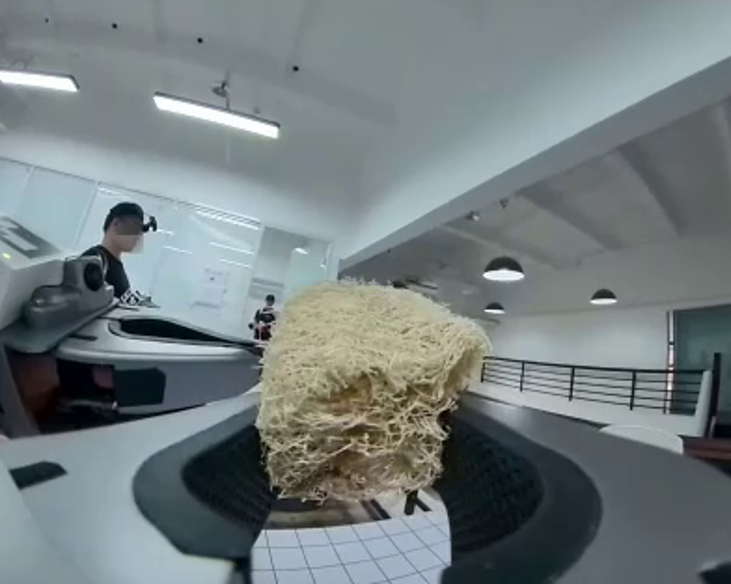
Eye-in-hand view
what is distance between pixel column 196, row 38 and pixel column 427, row 40
Options: 2141cm | 233cm | 1022cm | 488cm

233cm

Pixel column 172, row 269 from pixel column 252, row 139, distance?
Options: 99cm | 192cm | 52cm | 371cm

192cm

Checking: how far is pixel column 215, row 81 from pixel column 530, row 374?
Options: 3141cm | 1639cm | 855cm

855cm

closer one? pixel column 530, row 374 / pixel column 196, row 38
Options: pixel column 530, row 374 | pixel column 196, row 38

pixel column 196, row 38

How far is pixel column 172, row 269 from me, looking through this camera?
Options: 553cm | 303cm

303cm

How far is pixel column 245, row 301 from where the picture was taken?
Options: 201cm | 336cm | 562cm

336cm

Depth of pixel column 252, row 139 from the viewer?
Options: 464cm | 318cm | 676cm

318cm

